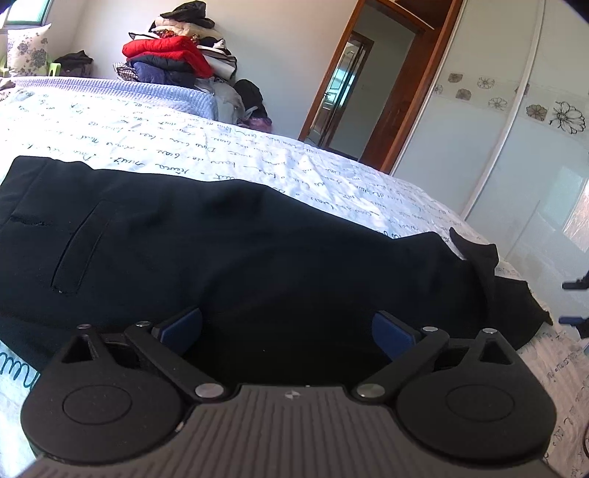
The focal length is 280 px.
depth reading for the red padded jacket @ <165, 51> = 4.3 feet
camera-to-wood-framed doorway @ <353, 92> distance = 12.0 feet
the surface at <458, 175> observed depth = 3.6 feet
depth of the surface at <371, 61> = 10.7 feet
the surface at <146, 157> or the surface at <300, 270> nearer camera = the surface at <300, 270>
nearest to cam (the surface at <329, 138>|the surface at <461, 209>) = the surface at <461, 209>
